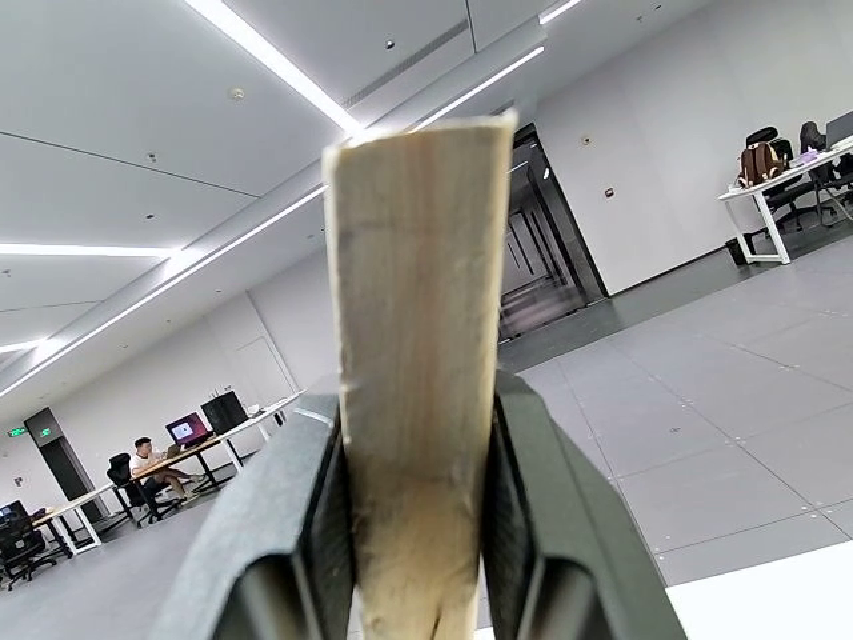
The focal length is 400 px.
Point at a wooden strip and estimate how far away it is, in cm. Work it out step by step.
Location: (416, 200)
Edge pixels: (340, 369), (493, 381)
Span in the image = sqrt((493 - 340)^2 + (381 - 369)^2) = 153 px
True span: about 2.4 cm
Distance from the camera = focal length * true span / span in the image = 400 * 2.4 / 153 = 6.3 cm
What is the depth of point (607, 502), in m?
0.06
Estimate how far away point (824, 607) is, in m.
0.28
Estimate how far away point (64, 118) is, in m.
1.85
